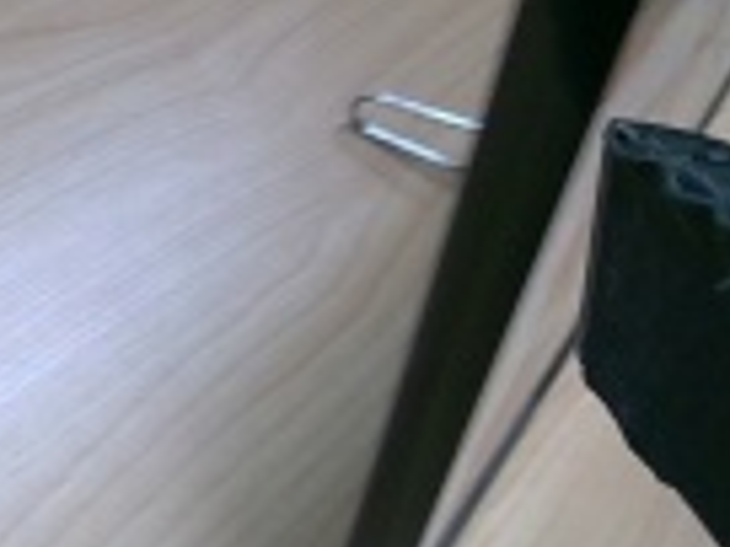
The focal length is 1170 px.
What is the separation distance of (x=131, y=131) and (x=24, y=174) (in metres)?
0.033

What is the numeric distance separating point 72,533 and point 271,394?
0.060 m

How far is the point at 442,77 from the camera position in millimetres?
361

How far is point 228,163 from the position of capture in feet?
1.015

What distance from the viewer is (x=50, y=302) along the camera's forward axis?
0.266m

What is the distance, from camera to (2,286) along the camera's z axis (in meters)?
0.262

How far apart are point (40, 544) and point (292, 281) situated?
9.5 centimetres

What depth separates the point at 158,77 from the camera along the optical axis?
0.313 meters

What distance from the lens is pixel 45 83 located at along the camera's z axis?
0.296 meters

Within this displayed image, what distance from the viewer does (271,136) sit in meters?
0.320

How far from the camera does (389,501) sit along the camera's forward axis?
0.664 feet

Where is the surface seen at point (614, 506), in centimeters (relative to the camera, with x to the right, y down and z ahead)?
(5.9, 5.7, 31.1)

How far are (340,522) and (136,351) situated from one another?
0.198 ft

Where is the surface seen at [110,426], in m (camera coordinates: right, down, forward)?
(-0.057, 0.034, 0.259)

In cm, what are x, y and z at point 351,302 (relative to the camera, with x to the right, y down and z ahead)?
(-0.5, 0.7, 30.5)

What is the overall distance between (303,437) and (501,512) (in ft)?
0.171

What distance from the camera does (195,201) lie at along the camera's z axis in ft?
0.980
